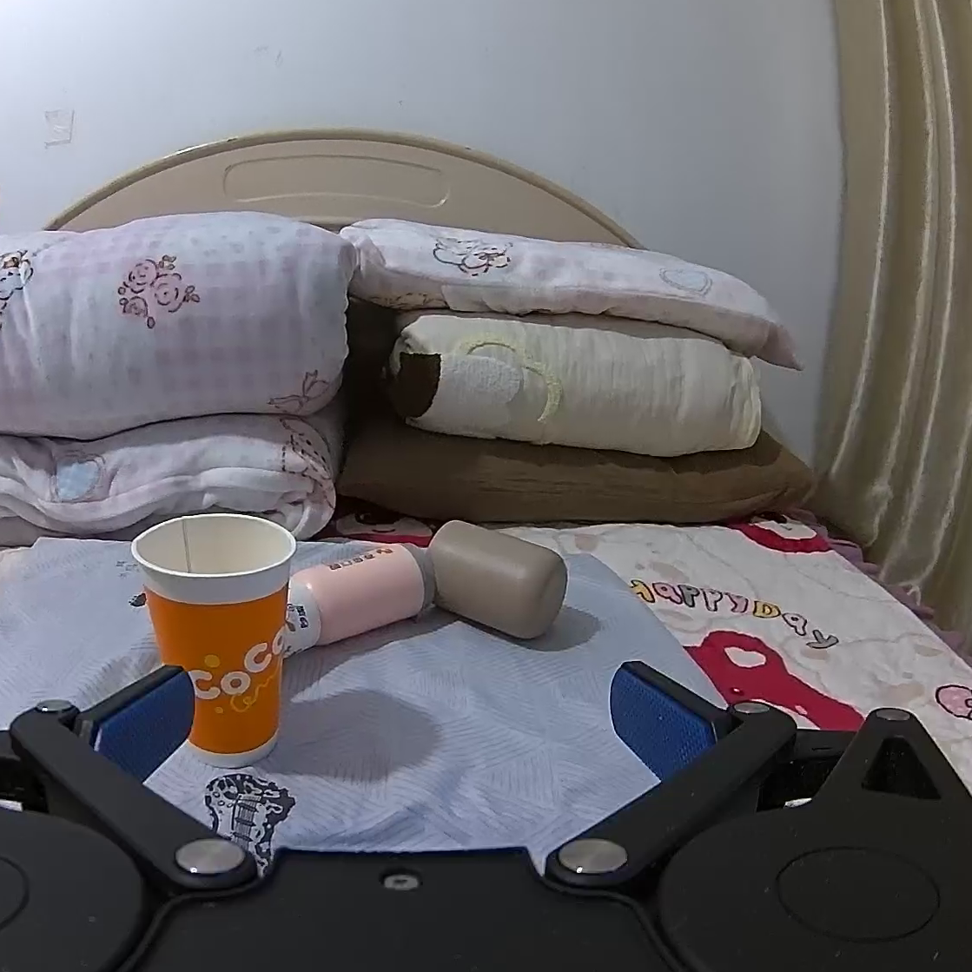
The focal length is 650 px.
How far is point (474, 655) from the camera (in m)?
0.492
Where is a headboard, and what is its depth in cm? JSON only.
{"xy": [329, 177], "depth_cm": 102.9}
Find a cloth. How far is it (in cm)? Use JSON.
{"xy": [435, 730], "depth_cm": 40.6}
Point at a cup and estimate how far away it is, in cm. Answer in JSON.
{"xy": [199, 578], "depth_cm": 30.5}
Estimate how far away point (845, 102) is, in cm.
97.9
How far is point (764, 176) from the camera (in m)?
1.079
